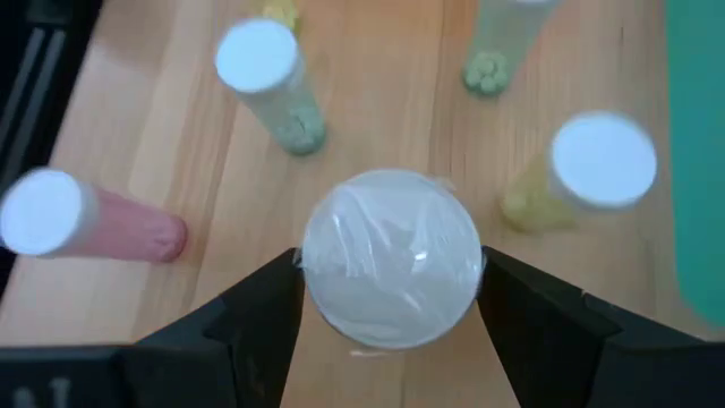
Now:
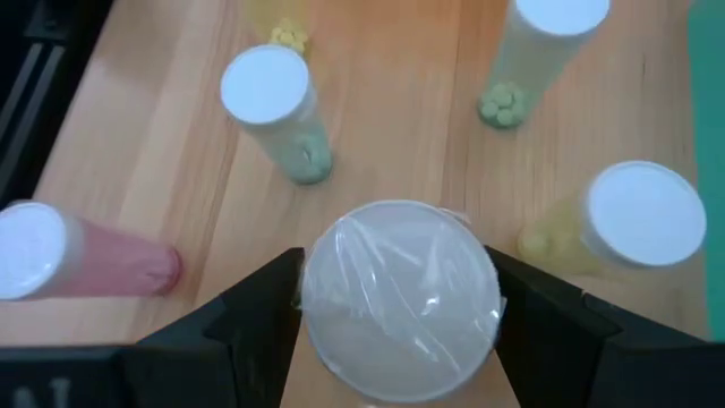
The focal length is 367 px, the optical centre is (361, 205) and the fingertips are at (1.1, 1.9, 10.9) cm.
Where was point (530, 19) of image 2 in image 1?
out of view
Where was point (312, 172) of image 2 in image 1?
[306, 143]
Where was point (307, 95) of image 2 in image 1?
[296, 64]
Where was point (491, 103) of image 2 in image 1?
[474, 72]
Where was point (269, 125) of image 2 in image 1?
[262, 94]
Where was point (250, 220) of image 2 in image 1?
[250, 189]
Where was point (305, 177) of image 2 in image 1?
[300, 147]
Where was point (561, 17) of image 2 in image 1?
out of view
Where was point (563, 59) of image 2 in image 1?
[535, 26]
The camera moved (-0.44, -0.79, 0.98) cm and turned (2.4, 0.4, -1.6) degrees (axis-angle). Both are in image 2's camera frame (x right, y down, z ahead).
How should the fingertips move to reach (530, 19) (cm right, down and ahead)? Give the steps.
In image 1: out of view, so can't triangulate
Depth: about 10.3 cm
Right of the camera = (x - centre x) * depth / focal length = (530 - 361) * 10.3 / 367 = 4.7 cm
Down from the camera = (y - centre y) * depth / focal length = (19 - 205) * 10.3 / 367 = -5.2 cm
Offset = (right, down, depth) - fingertips = (4.7, -5.2, 10.3) - (1.1, 1.9, 10.9) = (3.6, -7.1, -0.6) cm
Between the fingers? no
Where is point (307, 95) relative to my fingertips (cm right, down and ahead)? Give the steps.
In image 1: (296, 64)
Lens distortion: small
Corrected for the turn = (296, 64) rotated by (-2.4, -0.4, 1.6) degrees = (298, 79)
Disparity in y = 79 - 95 = -16 px
Pixels from centre = 79 - 205 = -126 px
Depth = (focal length * move down - pixels from centre * move ahead) / disparity = (367 * (-0.79) - (-126) * 0.98) / (-16) = (-289.93 - (-123.48)) / (-16) = -166.45 / (-16) = 10.4 cm
Right of the camera = (x - centre x) * depth / focal length = (307 - 361) * 10.4 / 367 = -1.5 cm
Down from the camera = (y - centre y) * depth / focal length = (95 - 205) * 10.4 / 367 = -3.1 cm
Offset = (right, down, depth) - fingertips = (-1.5, -3.1, 10.4) - (1.1, 1.9, 10.9) = (-2.6, -5.0, -0.5) cm
Between the fingers? no
